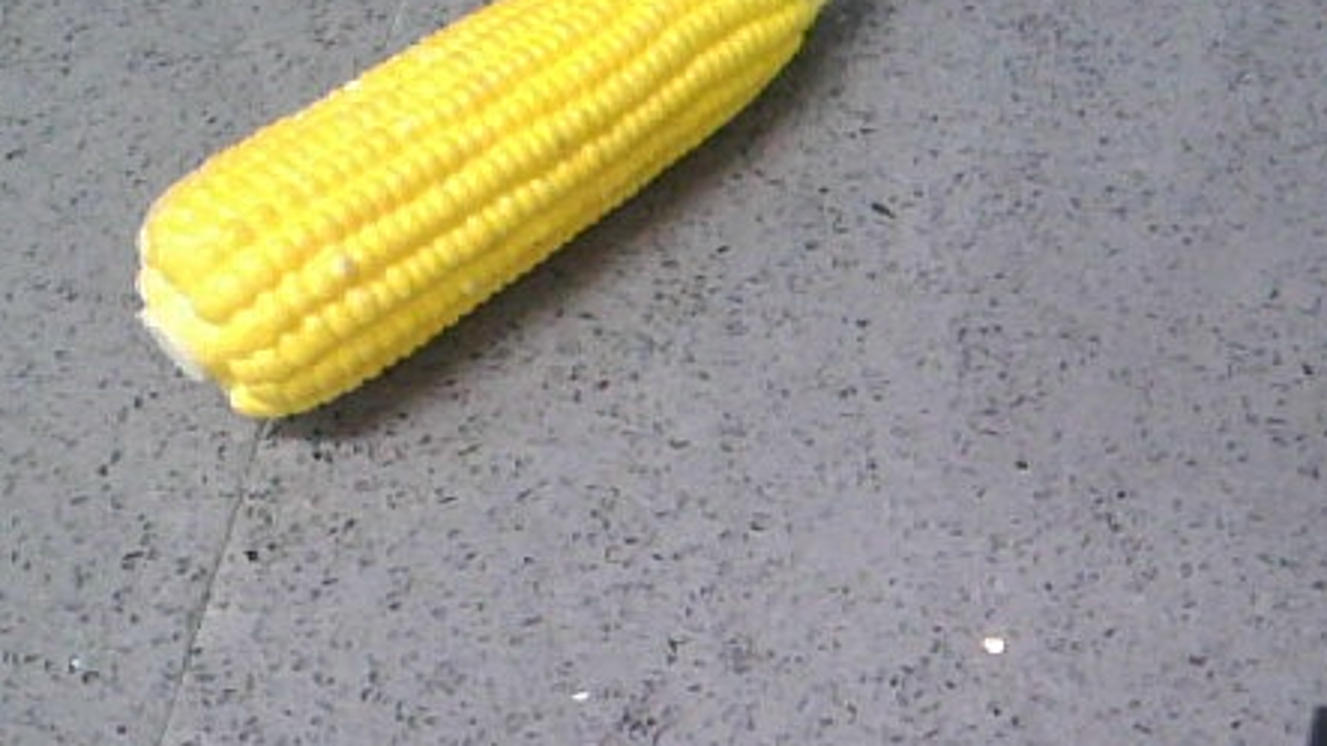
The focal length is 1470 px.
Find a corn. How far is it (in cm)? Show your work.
Pixel: (339, 238)
Endpoints: (452, 27), (568, 237)
Span in the image = √((568 − 452)² + (237 − 27)²) = 240 px
Actual span ≈ 4.7 cm
Depth = focal length × actual span / span in the image = 1470 × 4.7 / 240 = 28.8 cm
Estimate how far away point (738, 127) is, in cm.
34.9
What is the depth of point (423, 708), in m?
0.267
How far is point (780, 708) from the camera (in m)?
0.268
